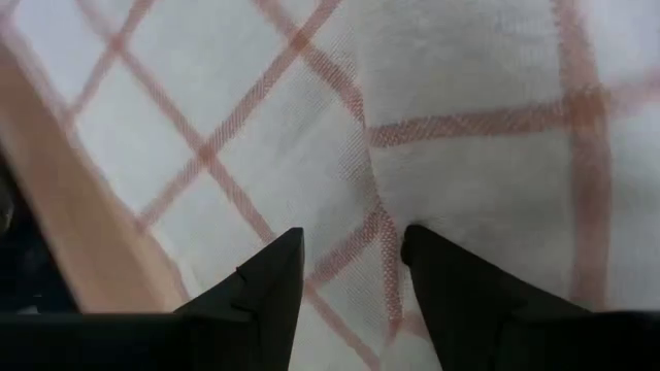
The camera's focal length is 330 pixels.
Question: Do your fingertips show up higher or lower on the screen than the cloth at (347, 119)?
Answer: lower

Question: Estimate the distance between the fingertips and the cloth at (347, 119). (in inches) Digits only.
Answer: 1.6

